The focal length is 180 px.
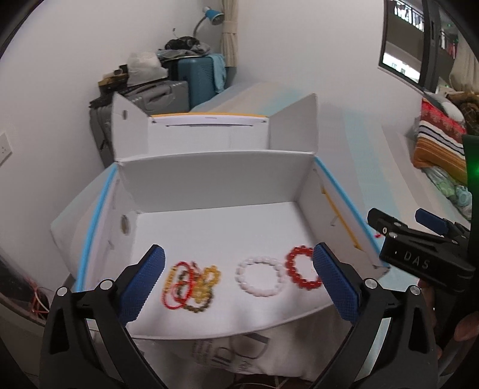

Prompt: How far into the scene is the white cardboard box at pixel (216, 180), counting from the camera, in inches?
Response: I'd say 12 in.

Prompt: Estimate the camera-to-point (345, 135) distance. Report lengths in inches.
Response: Close to 29 in.

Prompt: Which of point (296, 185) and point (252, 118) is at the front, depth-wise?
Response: Point (296, 185), I think.

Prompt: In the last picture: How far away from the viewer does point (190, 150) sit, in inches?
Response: Somewhere near 19 in.

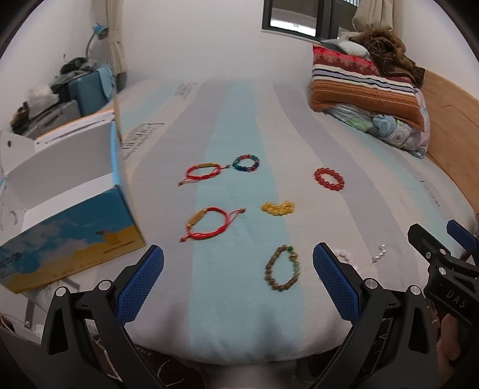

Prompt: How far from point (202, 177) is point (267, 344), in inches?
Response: Close to 12 in.

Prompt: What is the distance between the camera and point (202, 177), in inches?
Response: Estimated at 14 in.

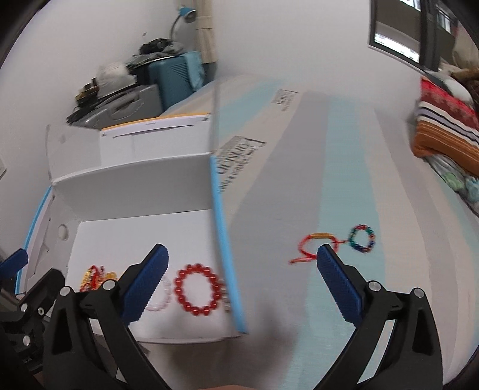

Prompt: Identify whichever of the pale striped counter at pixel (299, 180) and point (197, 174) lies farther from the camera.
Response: The pale striped counter at pixel (299, 180) lies farther out.

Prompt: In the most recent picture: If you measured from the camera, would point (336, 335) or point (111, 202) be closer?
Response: Should be point (336, 335).

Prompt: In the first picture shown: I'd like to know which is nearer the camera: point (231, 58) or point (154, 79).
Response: Point (154, 79) is the nearer one.

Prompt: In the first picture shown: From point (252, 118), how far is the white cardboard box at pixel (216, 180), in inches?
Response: ~11 in

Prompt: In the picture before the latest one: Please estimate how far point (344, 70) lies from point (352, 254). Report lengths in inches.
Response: roughly 39 in

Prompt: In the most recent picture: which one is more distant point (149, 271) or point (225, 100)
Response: The more distant is point (225, 100).

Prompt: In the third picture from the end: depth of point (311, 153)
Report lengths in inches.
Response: The camera is 12 in from point (311, 153).

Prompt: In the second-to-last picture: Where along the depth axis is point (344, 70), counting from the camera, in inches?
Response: The camera is 28 in from point (344, 70).

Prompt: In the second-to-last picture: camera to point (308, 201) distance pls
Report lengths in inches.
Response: Estimated at 13 in.

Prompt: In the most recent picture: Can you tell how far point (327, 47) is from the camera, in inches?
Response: It's about 29 in away.

